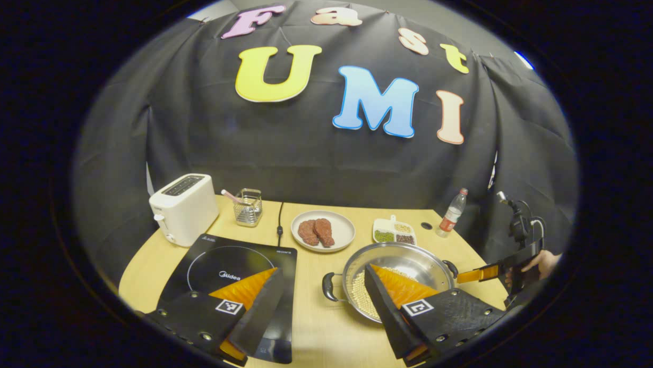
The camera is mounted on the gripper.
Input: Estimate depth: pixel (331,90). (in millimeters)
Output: Roughly 558 millimeters.
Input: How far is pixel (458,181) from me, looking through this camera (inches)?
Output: Roughly 28.8 inches.
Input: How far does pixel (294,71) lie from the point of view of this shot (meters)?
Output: Roughly 0.506 meters.
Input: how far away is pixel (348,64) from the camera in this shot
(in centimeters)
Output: Roughly 50.6 centimeters.
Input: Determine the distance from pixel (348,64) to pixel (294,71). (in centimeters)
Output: Roughly 21.2 centimeters.
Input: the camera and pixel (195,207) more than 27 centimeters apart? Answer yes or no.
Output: Yes.
